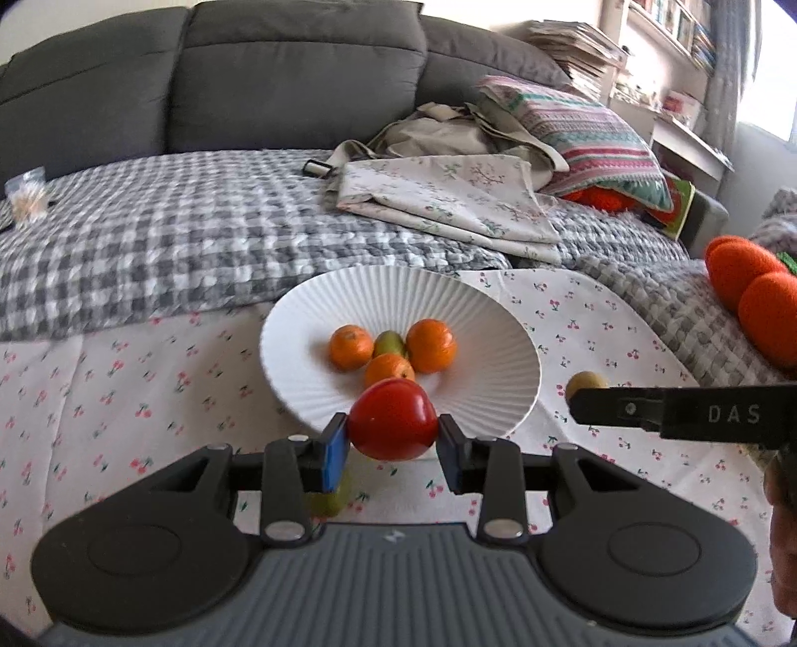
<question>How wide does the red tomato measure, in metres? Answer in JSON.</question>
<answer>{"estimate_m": 0.034}</answer>
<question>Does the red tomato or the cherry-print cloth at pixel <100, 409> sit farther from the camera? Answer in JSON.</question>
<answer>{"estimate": "cherry-print cloth"}</answer>
